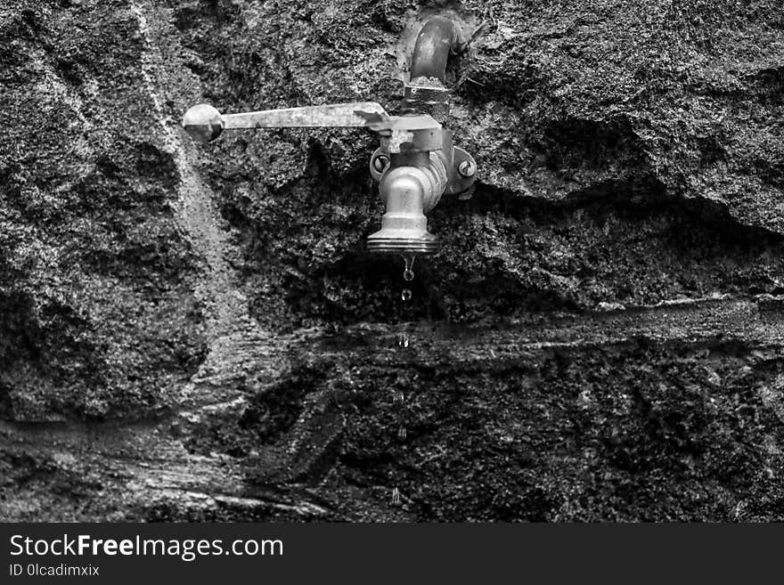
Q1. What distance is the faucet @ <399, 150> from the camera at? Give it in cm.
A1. ~73.6 cm

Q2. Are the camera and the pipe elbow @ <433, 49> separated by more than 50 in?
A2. no

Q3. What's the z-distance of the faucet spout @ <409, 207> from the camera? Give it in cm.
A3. ~72.1 cm

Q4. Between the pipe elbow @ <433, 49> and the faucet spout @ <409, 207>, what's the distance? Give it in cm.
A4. ~9.1 cm

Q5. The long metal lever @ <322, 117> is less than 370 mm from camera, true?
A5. no

